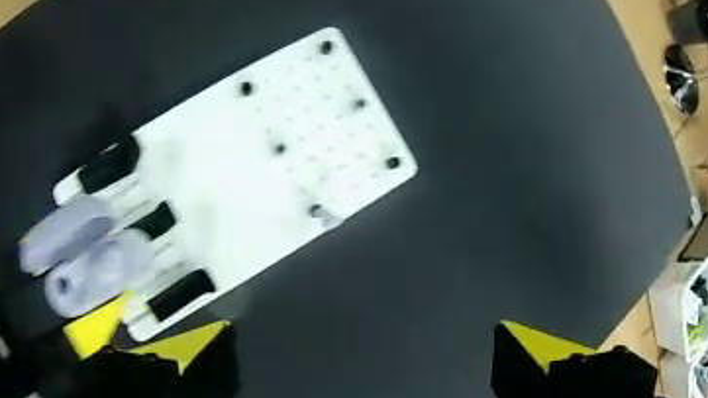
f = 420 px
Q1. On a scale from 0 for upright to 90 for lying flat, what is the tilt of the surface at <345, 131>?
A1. Approx. 90 degrees

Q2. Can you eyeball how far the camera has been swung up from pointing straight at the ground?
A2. Approx. 13 degrees

